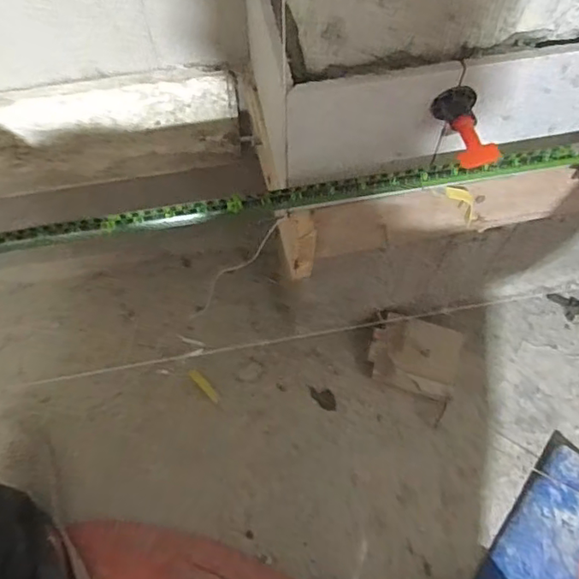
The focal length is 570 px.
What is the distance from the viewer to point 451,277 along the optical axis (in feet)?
2.46

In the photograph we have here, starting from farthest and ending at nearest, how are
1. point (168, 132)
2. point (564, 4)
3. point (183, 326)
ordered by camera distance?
1. point (183, 326)
2. point (168, 132)
3. point (564, 4)

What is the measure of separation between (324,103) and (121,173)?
0.39m

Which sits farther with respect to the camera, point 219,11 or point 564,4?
point 219,11

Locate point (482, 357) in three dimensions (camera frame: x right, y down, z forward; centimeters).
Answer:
(26.8, 8.7, 82.5)

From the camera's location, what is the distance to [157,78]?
1.850 feet

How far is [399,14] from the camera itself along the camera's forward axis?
1.152ft

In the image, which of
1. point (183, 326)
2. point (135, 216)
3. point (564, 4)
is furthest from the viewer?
point (183, 326)

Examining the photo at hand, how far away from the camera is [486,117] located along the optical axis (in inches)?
16.88

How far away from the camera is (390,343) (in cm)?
80.3

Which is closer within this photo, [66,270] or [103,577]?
[103,577]

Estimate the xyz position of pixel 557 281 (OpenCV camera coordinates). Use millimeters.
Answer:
(393, -18, 859)

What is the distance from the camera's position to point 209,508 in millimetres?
757

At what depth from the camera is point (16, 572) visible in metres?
0.59

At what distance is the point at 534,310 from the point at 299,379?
1.174 feet

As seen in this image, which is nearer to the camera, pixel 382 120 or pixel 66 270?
pixel 382 120

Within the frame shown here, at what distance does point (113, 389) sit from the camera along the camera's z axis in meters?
0.80

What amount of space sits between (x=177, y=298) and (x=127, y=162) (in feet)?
0.98

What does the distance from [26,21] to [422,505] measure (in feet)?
2.30

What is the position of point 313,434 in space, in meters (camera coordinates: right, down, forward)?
(0.030, 0.185, 0.793)

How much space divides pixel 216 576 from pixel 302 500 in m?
0.13

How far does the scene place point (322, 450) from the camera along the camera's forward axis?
785 mm

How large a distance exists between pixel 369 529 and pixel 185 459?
0.804 feet
